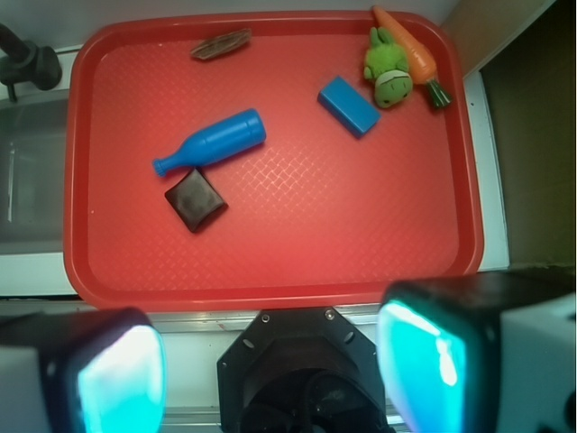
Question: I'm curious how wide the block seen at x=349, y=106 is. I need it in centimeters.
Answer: ~3.4 cm

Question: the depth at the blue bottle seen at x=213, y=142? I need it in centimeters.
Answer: ~27.7 cm

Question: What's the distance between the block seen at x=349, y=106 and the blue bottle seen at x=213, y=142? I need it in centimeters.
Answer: ~13.9 cm

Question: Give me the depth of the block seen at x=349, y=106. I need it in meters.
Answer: ~0.294 m

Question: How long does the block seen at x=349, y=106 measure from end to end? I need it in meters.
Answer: ~0.061 m

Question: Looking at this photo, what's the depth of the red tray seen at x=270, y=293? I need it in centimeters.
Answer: ~28.1 cm

